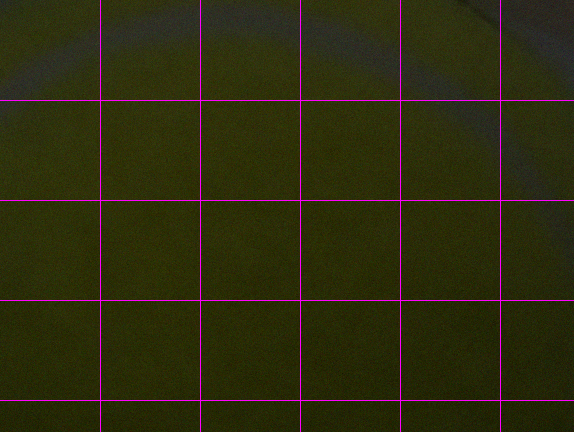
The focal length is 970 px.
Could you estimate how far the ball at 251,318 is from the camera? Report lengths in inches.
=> Approx. 2.4 inches.
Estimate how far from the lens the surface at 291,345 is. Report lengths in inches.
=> Approx. 2.4 inches.
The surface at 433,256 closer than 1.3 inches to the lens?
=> No.
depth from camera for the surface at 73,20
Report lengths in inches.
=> Approx. 2.6 inches.
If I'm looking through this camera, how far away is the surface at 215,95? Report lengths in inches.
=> Approx. 2.4 inches.
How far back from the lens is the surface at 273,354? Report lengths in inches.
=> Approx. 2.4 inches.
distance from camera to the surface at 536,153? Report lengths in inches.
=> Approx. 2.6 inches.
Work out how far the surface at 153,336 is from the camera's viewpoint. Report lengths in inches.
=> Approx. 2.4 inches.
